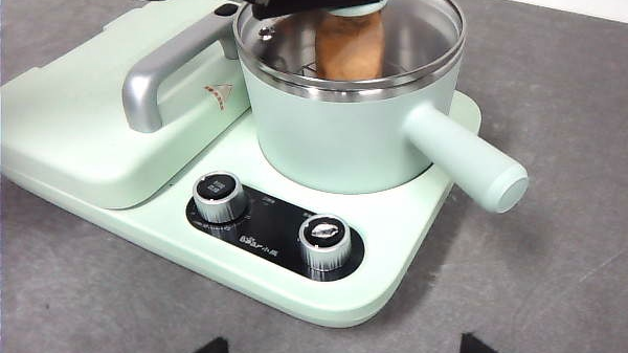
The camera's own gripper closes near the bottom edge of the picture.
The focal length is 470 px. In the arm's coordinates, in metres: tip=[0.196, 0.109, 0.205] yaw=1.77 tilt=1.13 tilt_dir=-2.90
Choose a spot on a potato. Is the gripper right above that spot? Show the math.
Potato: at (348, 43)
Where the gripper would land: below the picture
Error right in the picture ≈ -0.001 m
Error up in the picture ≈ 0.252 m
Picture right, in the arm's axes = (cos(yaw), sin(yaw)) = (cos(1.77), sin(1.77)) = (-0.198, 0.980)
Picture up, in the arm's axes = (-sin(yaw), cos(yaw)) = (-0.980, -0.198)
Move = error right × picture right + error up × picture up = -0.001 × (-0.198, 0.980) + 0.252 × (-0.980, -0.198) = (-0.247, -0.051) m
New position = tip + move = (0.196, 0.109) + (-0.247, -0.051) = (-0.051, 0.058) m
Length of the move = √((-0.247)² + (-0.051)²) = 0.252 m
Lined up (within 0.02 m)? 0.252 ≥ 0.02, so no
